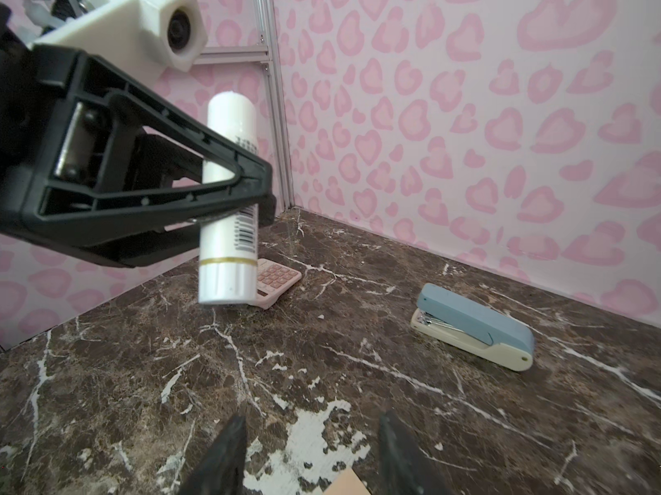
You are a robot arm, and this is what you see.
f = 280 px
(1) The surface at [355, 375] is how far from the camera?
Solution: 15.1 inches
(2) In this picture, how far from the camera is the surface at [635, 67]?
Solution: 15.2 inches
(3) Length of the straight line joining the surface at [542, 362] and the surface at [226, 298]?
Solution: 17.7 inches
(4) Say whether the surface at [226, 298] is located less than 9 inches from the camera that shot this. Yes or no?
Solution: yes
